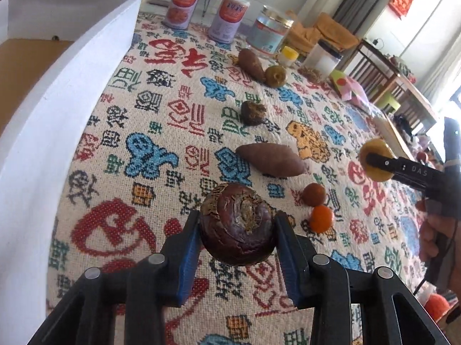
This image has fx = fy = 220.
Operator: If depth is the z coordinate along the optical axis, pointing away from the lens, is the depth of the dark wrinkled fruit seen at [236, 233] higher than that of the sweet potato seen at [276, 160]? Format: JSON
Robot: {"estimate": "no"}
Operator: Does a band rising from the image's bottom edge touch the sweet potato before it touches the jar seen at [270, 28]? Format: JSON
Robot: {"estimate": "yes"}
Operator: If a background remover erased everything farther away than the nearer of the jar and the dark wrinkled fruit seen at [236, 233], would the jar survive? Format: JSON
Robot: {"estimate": "no"}
